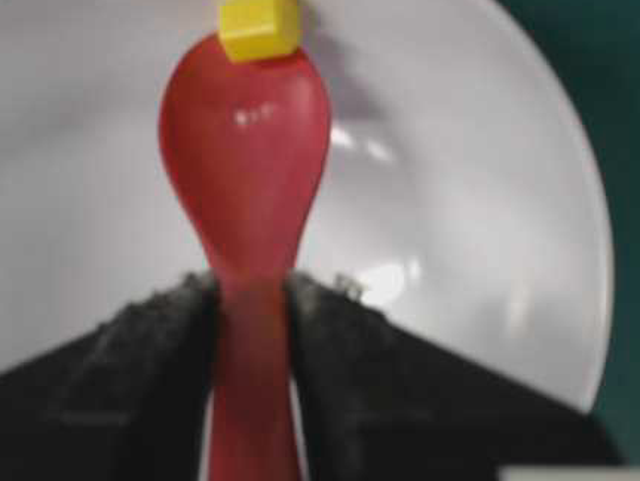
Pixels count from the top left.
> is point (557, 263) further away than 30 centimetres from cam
No.
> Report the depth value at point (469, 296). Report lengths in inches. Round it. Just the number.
9
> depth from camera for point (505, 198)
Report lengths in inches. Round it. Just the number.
9
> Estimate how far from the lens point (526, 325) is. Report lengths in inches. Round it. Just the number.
9
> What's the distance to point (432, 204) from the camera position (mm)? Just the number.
247
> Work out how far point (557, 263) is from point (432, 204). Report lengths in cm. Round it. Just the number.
4
